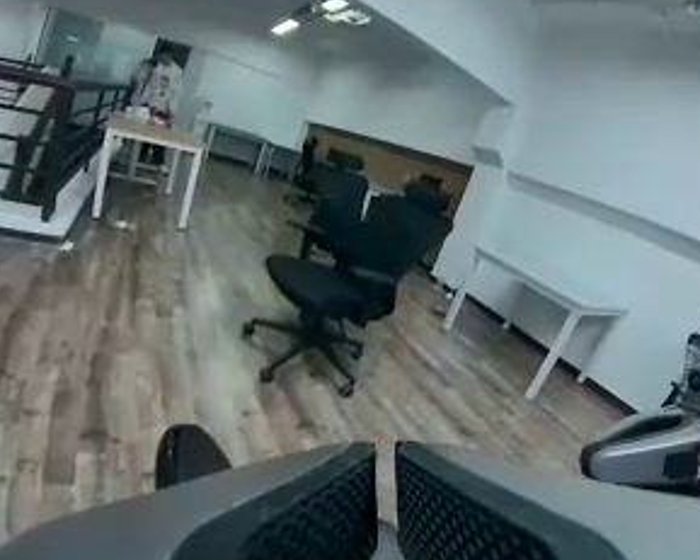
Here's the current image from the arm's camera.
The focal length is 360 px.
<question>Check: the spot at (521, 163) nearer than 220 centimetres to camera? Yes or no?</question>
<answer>No</answer>
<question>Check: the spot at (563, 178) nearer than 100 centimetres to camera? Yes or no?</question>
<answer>No</answer>
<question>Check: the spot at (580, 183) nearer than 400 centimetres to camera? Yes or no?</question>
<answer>Yes</answer>
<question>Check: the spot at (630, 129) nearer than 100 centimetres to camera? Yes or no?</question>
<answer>No</answer>
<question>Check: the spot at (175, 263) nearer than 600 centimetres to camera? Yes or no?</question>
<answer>Yes</answer>
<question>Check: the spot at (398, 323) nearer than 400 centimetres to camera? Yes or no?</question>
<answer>Yes</answer>
